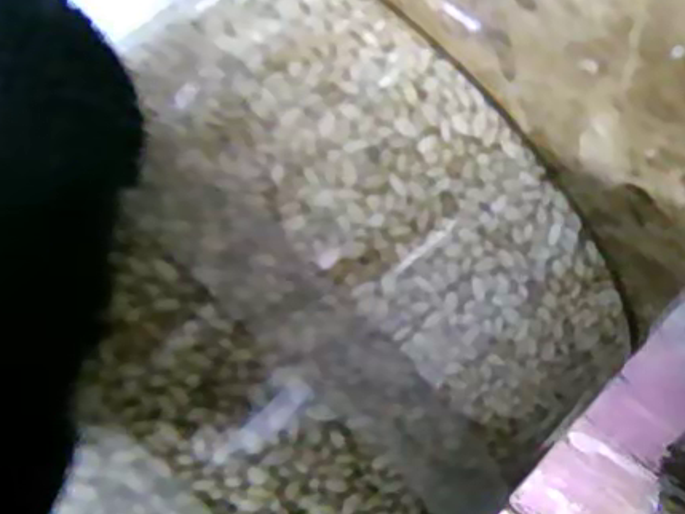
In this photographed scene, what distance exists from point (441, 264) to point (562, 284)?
15mm

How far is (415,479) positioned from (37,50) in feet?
0.175

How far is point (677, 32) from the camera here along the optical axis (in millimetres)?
65

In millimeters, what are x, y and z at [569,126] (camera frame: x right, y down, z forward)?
(23, -13, 87)

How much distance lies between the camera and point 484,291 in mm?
94

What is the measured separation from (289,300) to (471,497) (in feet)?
0.103

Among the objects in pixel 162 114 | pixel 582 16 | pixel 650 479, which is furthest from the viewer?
pixel 650 479

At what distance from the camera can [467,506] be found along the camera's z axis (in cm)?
9.8

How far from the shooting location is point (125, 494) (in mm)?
80

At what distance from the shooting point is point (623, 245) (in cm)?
9.7

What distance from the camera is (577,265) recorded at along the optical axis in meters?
0.098

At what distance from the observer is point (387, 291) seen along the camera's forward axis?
0.303 ft

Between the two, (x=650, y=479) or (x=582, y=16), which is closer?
(x=582, y=16)

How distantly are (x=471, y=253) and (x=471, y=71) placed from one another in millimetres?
20

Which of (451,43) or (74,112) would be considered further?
(451,43)

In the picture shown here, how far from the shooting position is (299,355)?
0.090 metres

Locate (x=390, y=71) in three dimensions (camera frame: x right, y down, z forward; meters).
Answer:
(0.006, -0.020, 0.096)

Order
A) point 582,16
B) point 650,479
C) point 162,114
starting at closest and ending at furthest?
1. point 582,16
2. point 162,114
3. point 650,479

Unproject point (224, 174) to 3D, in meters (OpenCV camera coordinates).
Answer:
(-0.011, -0.008, 0.092)

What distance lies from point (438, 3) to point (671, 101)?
0.098 ft

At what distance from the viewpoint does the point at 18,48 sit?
7.4cm

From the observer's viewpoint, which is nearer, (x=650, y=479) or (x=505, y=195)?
(x=505, y=195)
